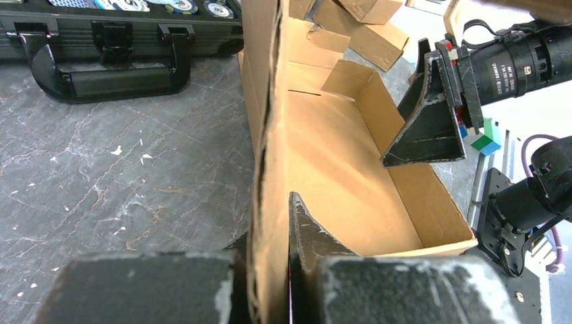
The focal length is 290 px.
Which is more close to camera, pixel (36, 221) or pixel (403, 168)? pixel (36, 221)
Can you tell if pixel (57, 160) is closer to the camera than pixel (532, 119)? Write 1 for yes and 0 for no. 1
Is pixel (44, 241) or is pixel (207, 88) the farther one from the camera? pixel (207, 88)
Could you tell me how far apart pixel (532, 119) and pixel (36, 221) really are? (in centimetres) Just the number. 83.8
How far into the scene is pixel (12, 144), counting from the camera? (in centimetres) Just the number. 23.3
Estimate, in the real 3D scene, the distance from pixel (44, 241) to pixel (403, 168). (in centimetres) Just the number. 35.5
